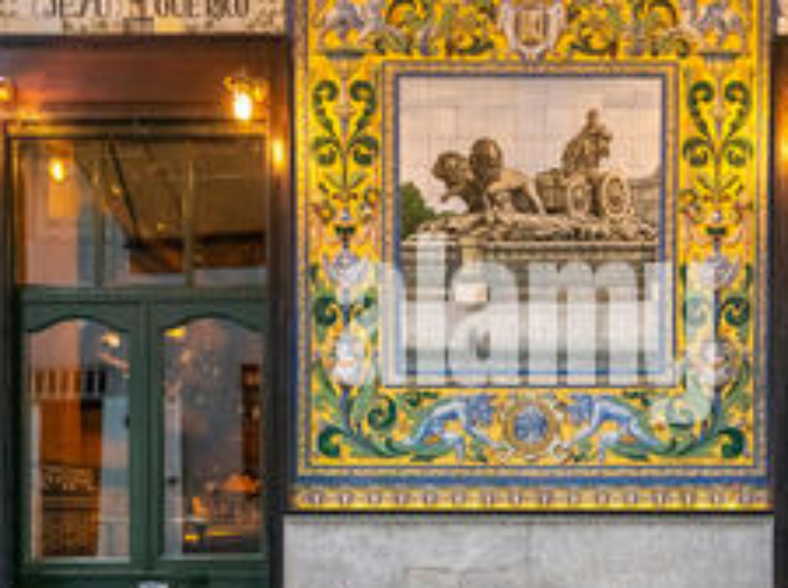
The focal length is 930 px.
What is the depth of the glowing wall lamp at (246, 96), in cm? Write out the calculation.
Endpoints: (245, 75), (245, 124)
Real size ≈ 27.4 cm
Size in the image = 124 - 75 = 49 px
Distance from the camera = focal length · real size / size in the image = 930 · 27.4 / 49 = 520.0 cm
